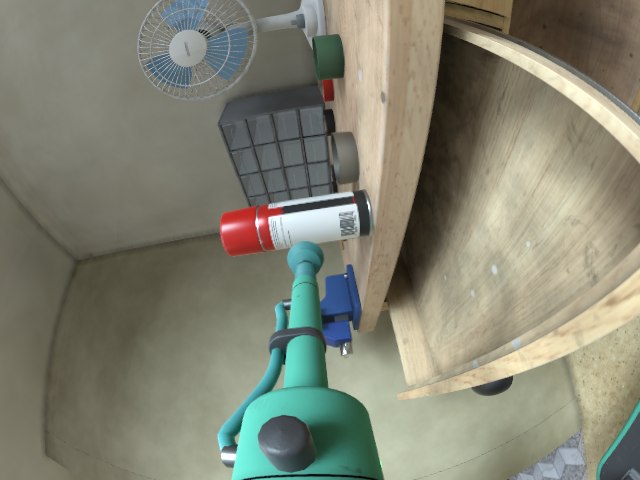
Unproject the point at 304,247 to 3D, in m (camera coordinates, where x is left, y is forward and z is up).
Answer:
(0.013, 0.223, -0.006)

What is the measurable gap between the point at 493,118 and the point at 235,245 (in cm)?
36.5

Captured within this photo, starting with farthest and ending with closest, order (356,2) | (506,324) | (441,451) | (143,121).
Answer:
(143,121) → (441,451) → (506,324) → (356,2)

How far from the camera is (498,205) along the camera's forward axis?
0.272 metres

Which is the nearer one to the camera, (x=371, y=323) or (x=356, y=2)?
(x=356, y=2)

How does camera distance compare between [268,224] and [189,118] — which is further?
[189,118]

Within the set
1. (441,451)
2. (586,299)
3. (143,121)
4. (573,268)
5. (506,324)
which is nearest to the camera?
(586,299)

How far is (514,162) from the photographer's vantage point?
22.5 cm

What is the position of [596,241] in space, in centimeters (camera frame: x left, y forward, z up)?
(-23.4, 12.8, -0.1)

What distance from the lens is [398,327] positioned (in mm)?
597

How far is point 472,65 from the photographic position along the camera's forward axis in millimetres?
241

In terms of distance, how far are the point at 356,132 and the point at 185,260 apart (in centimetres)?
109.4

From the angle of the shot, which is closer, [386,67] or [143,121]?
[386,67]

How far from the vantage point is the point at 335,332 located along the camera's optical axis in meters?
0.570

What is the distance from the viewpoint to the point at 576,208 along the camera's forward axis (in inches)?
5.86

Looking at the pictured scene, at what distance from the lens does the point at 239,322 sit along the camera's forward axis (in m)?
0.933

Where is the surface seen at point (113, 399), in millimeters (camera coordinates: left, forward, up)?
(899, 717, -695)

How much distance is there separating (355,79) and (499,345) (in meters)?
0.404

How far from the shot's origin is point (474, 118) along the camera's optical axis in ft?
0.913

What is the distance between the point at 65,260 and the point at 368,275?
1.860 meters

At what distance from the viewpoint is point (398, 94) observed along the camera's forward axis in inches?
7.41

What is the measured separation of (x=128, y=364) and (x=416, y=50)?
132.6 centimetres

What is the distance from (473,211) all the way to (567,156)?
0.189 m
